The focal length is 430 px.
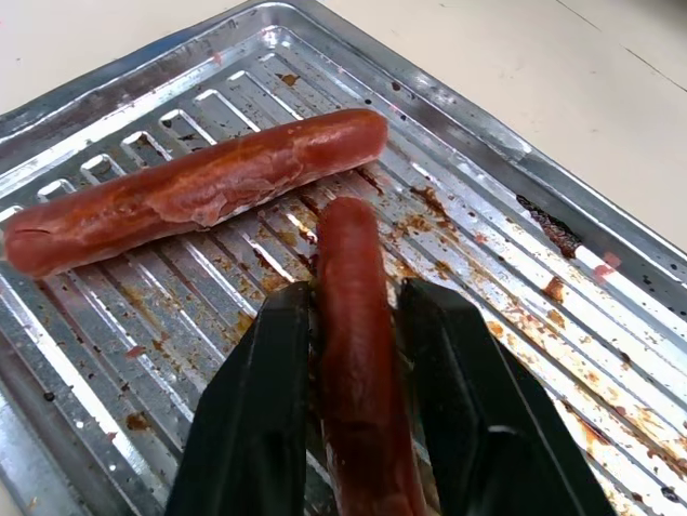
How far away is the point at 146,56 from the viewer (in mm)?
134

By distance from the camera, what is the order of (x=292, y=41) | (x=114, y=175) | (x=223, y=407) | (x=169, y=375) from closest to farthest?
(x=223, y=407)
(x=169, y=375)
(x=114, y=175)
(x=292, y=41)

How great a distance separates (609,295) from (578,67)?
0.331 ft

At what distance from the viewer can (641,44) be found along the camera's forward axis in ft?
0.575

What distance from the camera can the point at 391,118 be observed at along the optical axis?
0.463 ft

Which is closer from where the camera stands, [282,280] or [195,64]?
[282,280]

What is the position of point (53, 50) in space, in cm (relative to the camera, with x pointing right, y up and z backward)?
(-10.8, 7.7, -15.6)

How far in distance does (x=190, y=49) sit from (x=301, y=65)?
0.037m

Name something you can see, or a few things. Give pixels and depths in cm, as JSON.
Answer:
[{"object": "reddish-brown sausage", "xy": [349, 269], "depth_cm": 9.4}, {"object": "silver tray", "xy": [560, 346], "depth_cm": 11.1}]

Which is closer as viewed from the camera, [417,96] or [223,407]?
[223,407]

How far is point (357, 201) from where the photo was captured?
107 mm

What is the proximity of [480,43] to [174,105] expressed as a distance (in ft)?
0.393

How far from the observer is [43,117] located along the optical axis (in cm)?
12.1

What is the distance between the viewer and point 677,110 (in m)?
0.161

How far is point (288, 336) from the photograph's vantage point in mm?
74

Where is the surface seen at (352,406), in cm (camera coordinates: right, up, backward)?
(0.2, -2.7, -7.9)

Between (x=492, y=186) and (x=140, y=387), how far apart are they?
0.111 m

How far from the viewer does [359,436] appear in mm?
77
